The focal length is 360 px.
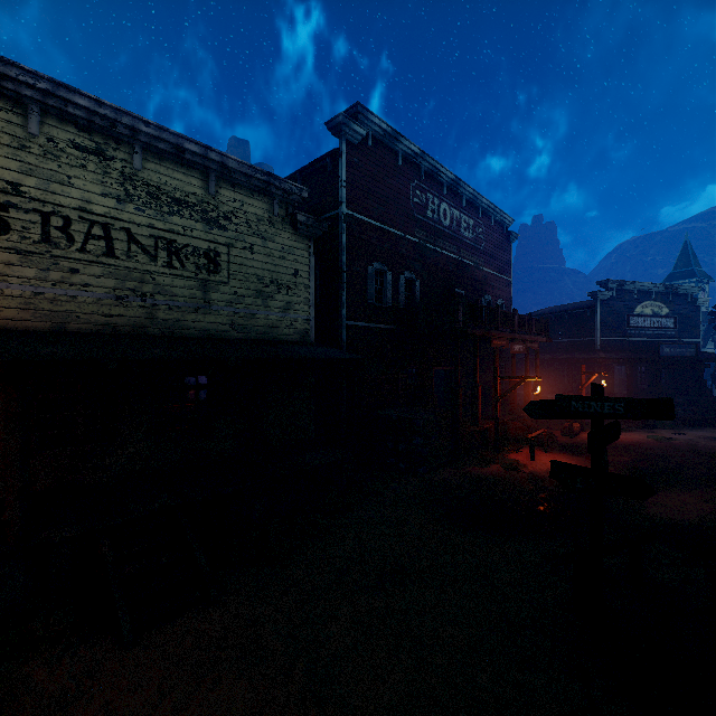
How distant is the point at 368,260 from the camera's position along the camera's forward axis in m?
13.7

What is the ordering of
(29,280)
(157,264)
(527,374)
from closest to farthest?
(29,280) → (157,264) → (527,374)

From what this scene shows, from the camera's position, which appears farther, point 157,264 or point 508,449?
point 508,449

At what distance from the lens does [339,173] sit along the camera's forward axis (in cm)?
1279

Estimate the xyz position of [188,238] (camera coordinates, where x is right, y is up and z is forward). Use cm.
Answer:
(-415, 292, 877)

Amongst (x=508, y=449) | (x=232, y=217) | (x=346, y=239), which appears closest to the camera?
(x=232, y=217)

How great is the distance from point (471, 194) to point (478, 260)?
3558 millimetres

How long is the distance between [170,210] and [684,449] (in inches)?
797

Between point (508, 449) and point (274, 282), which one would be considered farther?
point (508, 449)

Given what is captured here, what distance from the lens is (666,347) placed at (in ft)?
74.9

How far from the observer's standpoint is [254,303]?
396 inches

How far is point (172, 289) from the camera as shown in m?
8.51

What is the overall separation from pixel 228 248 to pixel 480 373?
15883mm

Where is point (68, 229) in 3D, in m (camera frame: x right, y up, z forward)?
(-5.74, 2.54, 7.10)

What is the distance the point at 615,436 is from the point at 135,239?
976 cm

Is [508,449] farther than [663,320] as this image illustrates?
No

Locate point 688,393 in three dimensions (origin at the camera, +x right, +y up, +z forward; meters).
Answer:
(23.13, -2.47, 25.05)

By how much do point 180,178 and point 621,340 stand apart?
27.4m

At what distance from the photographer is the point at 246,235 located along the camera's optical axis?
991 cm

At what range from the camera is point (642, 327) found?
983 inches

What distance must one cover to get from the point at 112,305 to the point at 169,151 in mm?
3824

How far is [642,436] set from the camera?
1703cm

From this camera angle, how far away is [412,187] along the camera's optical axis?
1587 centimetres
